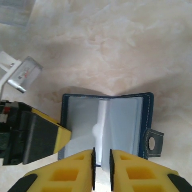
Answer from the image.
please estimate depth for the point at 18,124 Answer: About 18.8 cm
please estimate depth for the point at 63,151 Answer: About 24.8 cm
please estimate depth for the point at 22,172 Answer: About 29.6 cm
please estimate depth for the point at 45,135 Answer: About 19.3 cm
